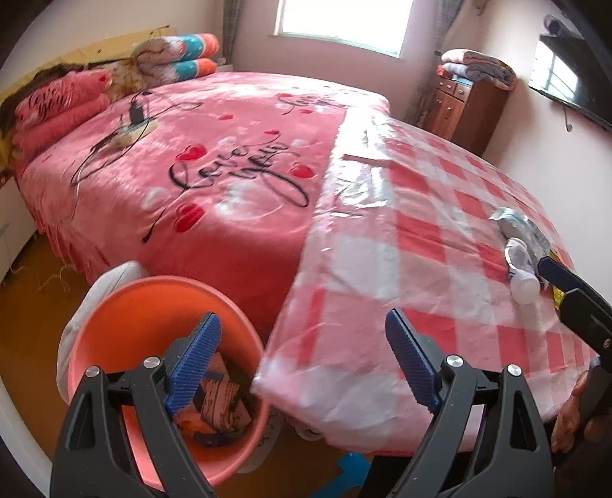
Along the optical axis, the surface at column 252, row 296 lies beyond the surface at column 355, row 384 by 17.8 cm.
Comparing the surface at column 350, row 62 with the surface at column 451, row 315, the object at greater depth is the surface at column 350, row 62.
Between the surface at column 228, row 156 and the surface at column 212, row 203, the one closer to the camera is the surface at column 212, row 203.
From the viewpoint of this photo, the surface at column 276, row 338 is 14.1 cm away.
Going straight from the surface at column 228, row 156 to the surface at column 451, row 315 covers 48.7 cm.
